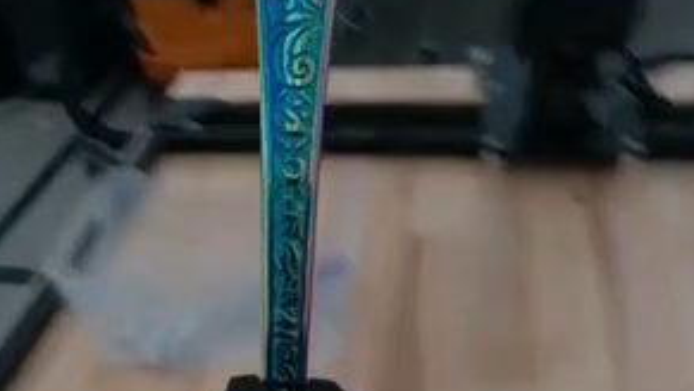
[request] Which is nearest the camera out of the teal-handled spoon at <289, 118> and the surface at <15, 203>?
[reply] teal-handled spoon at <289, 118>
[request] How far away from the viewer does the surface at <25, 180> sit in mm? No need to be exact.
[reply] 2479
[request] Which is closer to the camera if you compare the surface at <3, 10> and the surface at <671, 270>?
[reply] surface at <671, 270>
